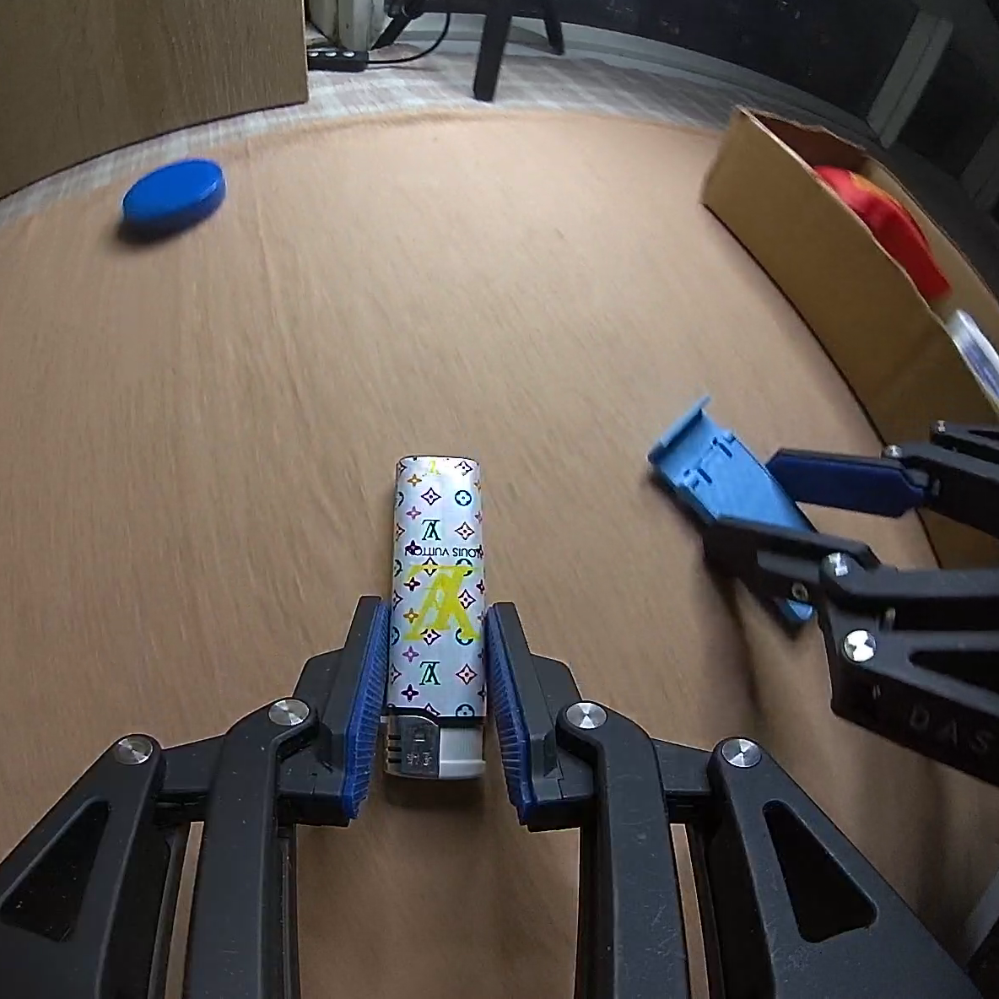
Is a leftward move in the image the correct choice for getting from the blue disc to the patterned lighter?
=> no
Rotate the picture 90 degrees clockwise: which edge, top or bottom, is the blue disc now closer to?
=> top
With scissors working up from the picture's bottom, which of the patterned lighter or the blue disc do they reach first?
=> the patterned lighter
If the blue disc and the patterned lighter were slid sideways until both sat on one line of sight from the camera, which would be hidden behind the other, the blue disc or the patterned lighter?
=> the blue disc
